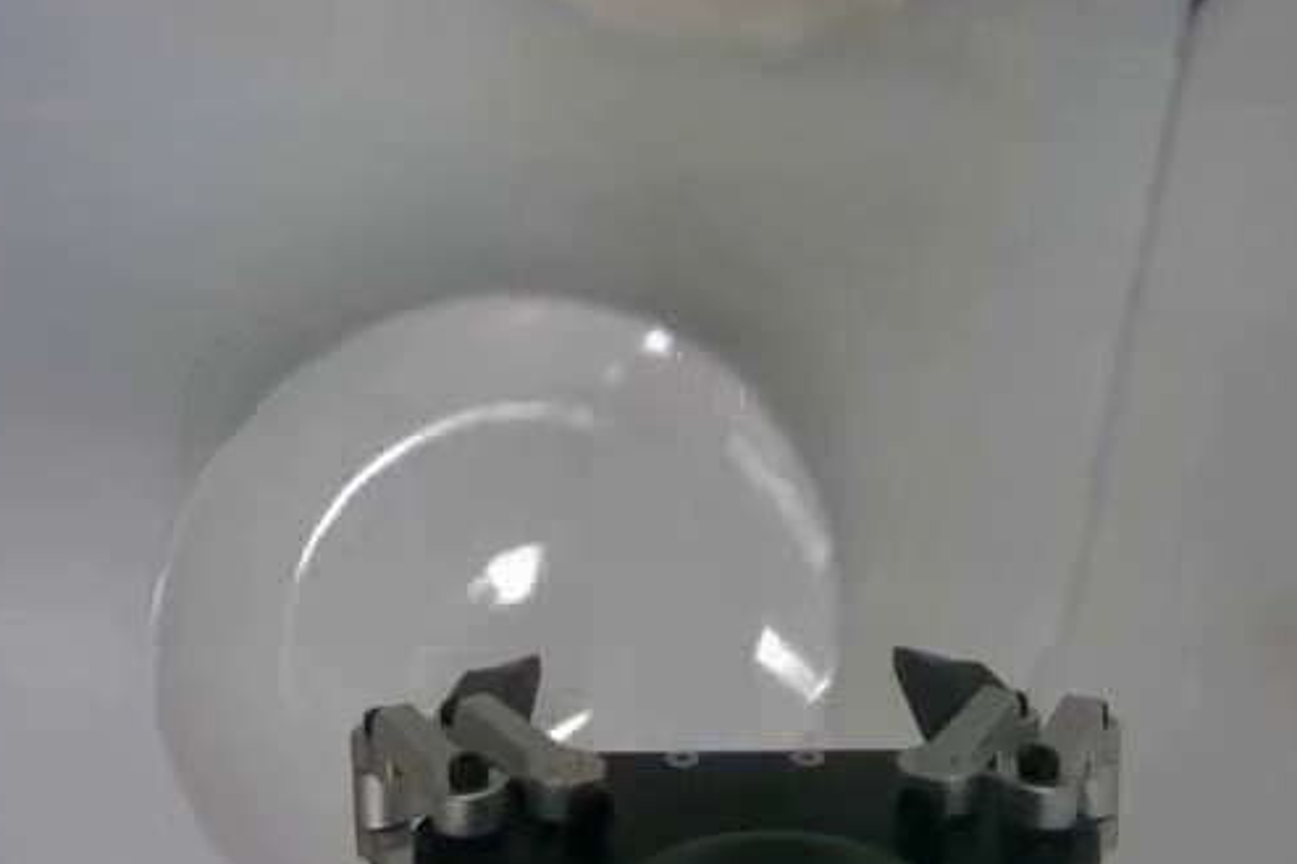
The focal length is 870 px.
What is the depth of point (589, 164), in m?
0.413
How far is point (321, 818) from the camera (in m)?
0.394
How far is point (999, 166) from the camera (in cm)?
48.2
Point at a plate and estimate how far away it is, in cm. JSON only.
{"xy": [515, 484], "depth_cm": 41.1}
